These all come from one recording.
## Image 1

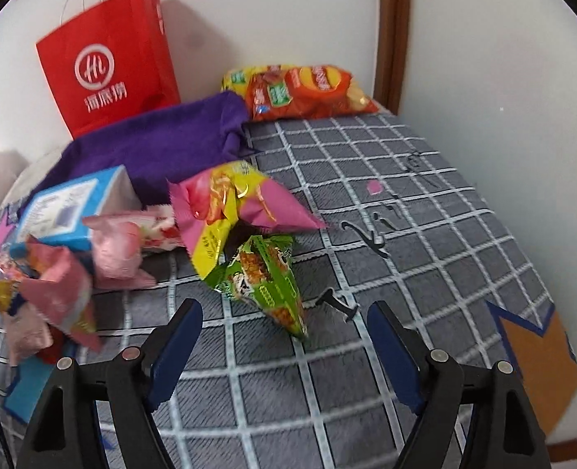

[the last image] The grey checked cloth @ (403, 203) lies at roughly 22.8 cm from the camera.
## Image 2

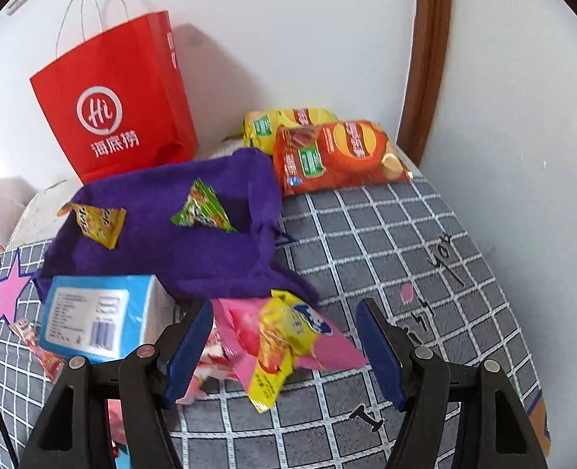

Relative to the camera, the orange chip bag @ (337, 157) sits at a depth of 32.9 cm.
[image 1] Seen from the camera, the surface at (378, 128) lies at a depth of 33.5 cm.
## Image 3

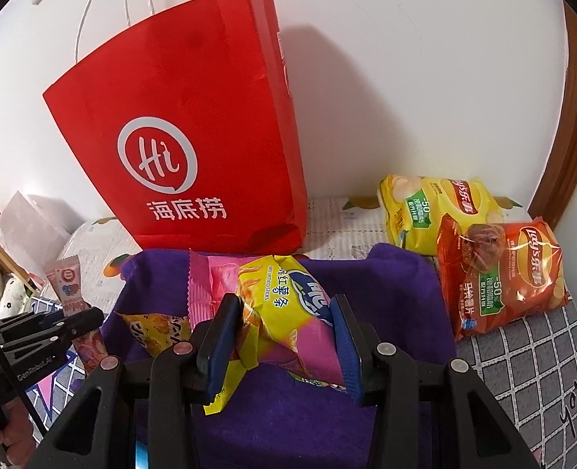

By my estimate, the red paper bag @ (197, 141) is 18.0 cm from the camera.
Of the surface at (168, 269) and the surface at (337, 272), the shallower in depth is the surface at (337, 272).
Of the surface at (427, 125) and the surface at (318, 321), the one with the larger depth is the surface at (427, 125).
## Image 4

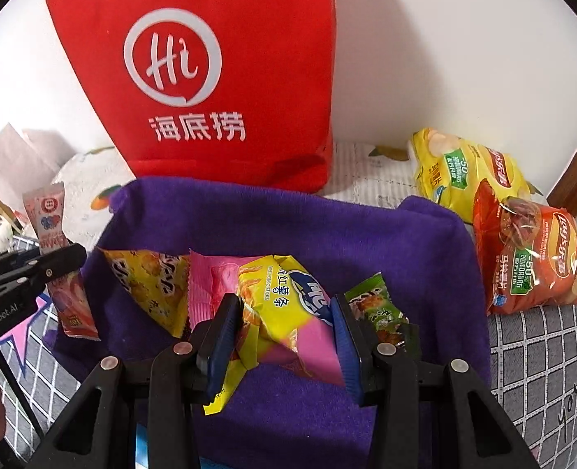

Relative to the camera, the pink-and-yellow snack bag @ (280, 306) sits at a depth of 10.3 cm.
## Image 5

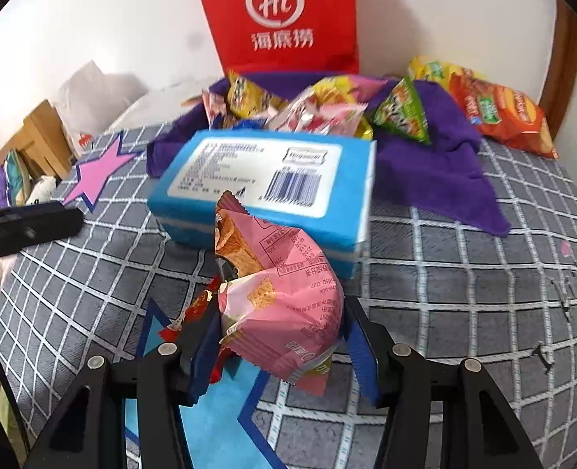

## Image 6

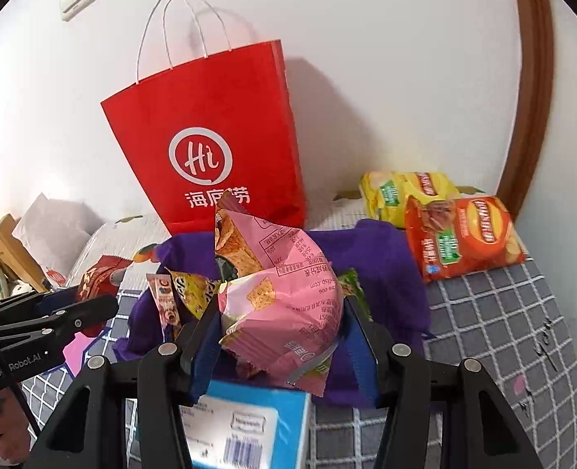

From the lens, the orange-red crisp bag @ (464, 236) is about 27.0 cm away.
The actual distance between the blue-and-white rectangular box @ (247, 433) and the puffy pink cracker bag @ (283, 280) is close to 14.9 cm.
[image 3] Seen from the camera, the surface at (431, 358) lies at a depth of 16.1 cm.
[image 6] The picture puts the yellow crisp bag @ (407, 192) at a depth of 34.4 cm.
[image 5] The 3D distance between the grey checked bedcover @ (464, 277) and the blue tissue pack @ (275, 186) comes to 15.6 cm.
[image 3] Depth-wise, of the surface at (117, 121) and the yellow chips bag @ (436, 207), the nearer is the surface at (117, 121).
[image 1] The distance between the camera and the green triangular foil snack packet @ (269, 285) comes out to 13.1 cm.
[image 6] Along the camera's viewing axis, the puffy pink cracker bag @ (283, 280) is 9.8 cm out.
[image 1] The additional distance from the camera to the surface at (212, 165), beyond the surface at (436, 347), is 8.4 cm.
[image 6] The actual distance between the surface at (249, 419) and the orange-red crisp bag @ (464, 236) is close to 31.5 cm.
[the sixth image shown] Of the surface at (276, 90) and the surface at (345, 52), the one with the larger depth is the surface at (345, 52).
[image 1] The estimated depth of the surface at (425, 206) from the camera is 22.5 cm.
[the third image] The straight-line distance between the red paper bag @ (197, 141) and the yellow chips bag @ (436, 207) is 24.6 cm.
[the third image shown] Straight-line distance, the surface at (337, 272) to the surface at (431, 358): 11.9 cm.
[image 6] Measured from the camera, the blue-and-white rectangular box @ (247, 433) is 15.0 cm away.
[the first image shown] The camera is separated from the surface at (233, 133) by 26.1 cm.
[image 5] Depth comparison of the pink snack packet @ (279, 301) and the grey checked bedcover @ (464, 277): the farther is the grey checked bedcover.
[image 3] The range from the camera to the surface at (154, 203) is 23.9 cm.
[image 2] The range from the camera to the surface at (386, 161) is 33.1 cm.
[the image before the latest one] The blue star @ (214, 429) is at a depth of 11.8 cm.
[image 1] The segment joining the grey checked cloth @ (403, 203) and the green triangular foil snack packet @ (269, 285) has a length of 16.6 cm.
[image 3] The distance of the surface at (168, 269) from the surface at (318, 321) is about 23.5 cm.
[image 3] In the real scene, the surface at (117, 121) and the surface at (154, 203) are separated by 9.9 cm, point to point.
